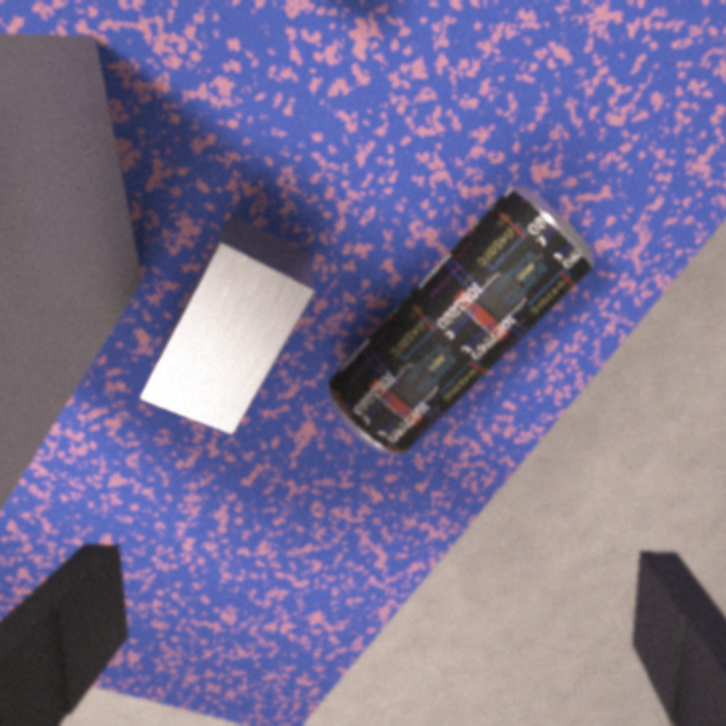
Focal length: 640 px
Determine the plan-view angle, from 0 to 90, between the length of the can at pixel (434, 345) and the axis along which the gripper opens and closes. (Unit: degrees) 46°
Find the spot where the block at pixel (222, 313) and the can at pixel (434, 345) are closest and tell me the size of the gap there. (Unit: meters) 0.033 metres
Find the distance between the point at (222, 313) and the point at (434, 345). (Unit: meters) 0.090 metres
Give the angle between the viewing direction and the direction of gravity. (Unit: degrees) 27°
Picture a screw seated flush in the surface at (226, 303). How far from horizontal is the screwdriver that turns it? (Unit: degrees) 90°
